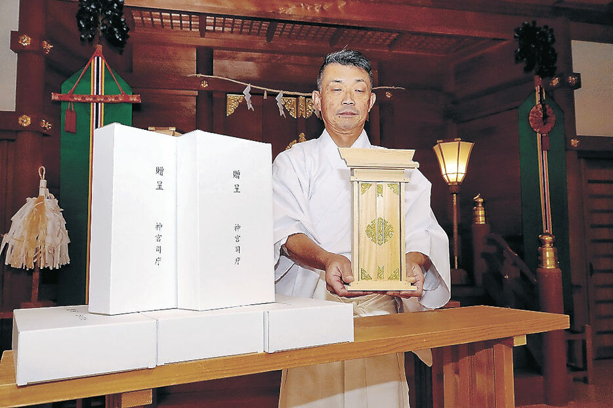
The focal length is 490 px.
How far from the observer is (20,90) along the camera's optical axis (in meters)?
4.54

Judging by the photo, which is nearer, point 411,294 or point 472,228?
point 411,294

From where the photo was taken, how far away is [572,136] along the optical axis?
563 centimetres

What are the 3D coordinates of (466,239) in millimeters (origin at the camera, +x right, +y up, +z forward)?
(2142, -471, 6609)

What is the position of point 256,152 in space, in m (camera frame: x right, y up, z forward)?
(-0.11, 0.12, 1.11)

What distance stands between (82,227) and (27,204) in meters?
0.44

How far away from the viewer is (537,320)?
139 centimetres

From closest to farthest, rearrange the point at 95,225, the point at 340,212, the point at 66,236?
the point at 95,225 → the point at 340,212 → the point at 66,236

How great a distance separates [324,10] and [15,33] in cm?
284

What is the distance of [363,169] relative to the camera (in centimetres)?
134

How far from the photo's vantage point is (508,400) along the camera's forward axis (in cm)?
139

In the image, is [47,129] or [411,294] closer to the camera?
[411,294]

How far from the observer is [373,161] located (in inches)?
52.2

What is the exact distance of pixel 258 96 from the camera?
247 inches

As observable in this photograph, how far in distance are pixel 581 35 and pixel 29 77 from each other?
613 cm

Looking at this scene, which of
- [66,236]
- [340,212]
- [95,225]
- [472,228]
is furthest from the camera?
[472,228]

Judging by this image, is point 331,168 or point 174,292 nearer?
point 174,292

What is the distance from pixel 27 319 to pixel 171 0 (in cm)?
402

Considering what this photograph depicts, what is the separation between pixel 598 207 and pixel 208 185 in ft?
20.5

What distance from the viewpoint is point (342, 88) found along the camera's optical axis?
1.66m

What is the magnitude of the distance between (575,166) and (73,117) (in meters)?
5.26

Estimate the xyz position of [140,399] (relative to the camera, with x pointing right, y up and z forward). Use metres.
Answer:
(-0.32, -0.37, 0.94)

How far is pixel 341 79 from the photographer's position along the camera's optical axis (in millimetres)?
1648
